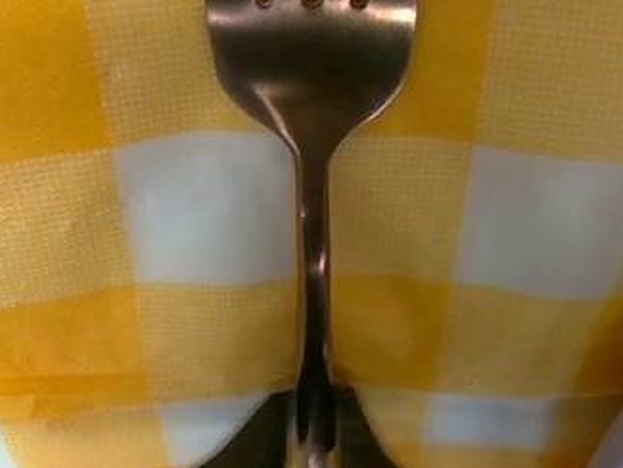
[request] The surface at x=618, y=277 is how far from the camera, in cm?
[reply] Around 12.1 centimetres.
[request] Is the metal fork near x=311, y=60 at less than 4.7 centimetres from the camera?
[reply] No.
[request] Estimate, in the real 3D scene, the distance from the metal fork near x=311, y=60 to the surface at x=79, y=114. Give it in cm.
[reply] It comes to 3.2 centimetres.
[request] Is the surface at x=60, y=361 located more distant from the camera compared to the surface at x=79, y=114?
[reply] Yes.
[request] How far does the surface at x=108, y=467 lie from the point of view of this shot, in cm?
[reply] The camera is 14.2 centimetres from the surface at x=108, y=467.
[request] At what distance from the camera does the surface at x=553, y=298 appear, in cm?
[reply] I'd say 12.4 centimetres.
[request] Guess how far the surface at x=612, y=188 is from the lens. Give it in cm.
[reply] Its depth is about 11.2 centimetres.
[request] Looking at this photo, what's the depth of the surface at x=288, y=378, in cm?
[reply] I'd estimate 13.4 centimetres.
